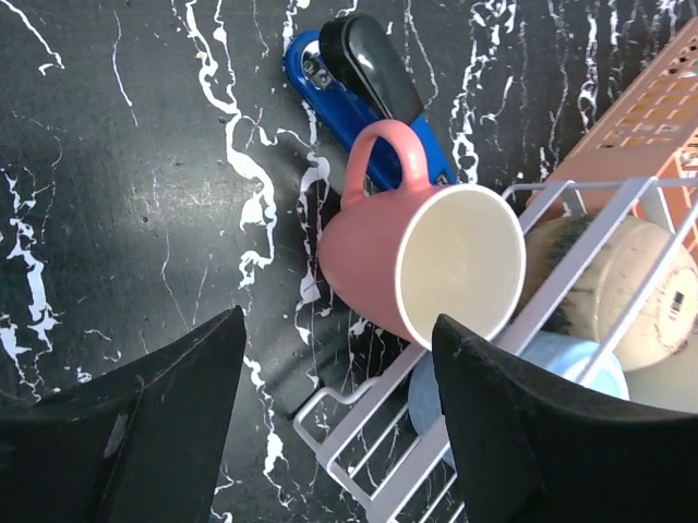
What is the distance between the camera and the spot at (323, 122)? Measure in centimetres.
Approx. 26.6 cm.
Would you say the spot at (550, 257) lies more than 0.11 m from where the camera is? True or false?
True.
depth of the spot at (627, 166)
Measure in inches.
Approx. 12.8 in.
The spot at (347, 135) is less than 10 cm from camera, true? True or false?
False.
